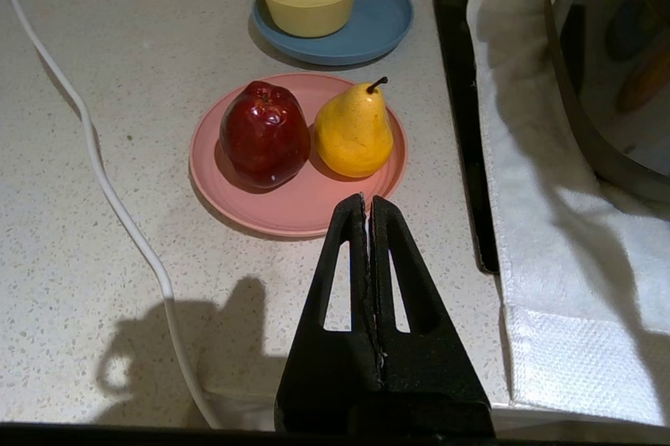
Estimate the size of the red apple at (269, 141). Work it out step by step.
True size ≈ 7.9 cm
Edge pixels: (240, 94), (291, 176)
Apparent size = sqrt((291 - 240)^2 + (176 - 94)^2) = 97 px
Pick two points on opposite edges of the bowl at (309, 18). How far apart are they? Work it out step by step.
True size ≈ 9.1 cm
Edge pixels: (272, 18), (348, 18)
Apparent size = 348 - 272 = 76 px
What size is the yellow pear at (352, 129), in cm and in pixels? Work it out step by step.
True size ≈ 7.7 cm
Edge pixels: (349, 88), (357, 177)
Apparent size = sqrt((357 - 349)^2 + (177 - 88)^2) = 89 px
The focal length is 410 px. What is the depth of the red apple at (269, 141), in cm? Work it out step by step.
Depth = focal length * true size / apparent size = 410 * 7.9 / 97 = 33.4 cm
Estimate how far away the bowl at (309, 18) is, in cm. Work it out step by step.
Depth = focal length * true size / apparent size = 410 * 9.1 / 76 = 49.1 cm
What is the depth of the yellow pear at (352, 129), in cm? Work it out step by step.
Depth = focal length * true size / apparent size = 410 * 7.7 / 89 = 35.5 cm
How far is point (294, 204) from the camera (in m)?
0.362
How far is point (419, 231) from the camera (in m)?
0.350
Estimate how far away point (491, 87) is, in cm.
43.0
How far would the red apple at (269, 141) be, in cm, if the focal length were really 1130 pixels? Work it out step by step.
Depth = focal length * true size / apparent size = 1130 * 7.9 / 97 = 92.0 cm
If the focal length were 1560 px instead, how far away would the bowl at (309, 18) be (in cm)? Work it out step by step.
Depth = focal length * true size / apparent size = 1560 * 9.1 / 76 = 186.8 cm
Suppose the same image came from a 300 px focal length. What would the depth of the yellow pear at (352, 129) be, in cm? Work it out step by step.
Depth = focal length * true size / apparent size = 300 * 7.7 / 89 = 26.0 cm
